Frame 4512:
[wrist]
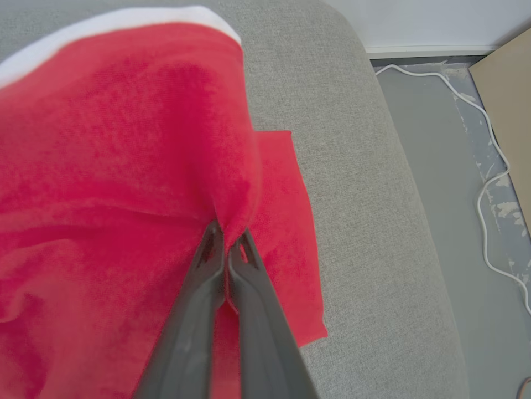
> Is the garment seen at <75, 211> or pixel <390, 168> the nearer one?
The garment seen at <75, 211>.
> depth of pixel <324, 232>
22.7 centimetres.
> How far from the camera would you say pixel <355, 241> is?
23.5 centimetres.
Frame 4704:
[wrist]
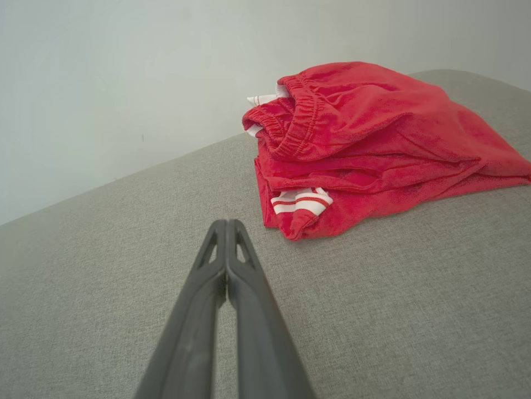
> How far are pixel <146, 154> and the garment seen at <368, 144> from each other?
50.9 centimetres.
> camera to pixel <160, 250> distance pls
25.1 centimetres.
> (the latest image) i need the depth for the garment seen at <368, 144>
21.4 centimetres.
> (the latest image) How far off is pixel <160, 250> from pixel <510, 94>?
41.0 centimetres.
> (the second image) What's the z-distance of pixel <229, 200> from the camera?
28.0 centimetres.
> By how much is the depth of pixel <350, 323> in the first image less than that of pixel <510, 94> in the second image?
10.2 centimetres.
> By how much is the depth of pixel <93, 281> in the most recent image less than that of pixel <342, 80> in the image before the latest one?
4.0 centimetres.
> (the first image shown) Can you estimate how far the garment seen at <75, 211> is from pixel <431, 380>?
28.5 centimetres.
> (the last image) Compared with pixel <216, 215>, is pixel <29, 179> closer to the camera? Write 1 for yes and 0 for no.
0
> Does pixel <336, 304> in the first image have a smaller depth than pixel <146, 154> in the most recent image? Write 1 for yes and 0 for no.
1
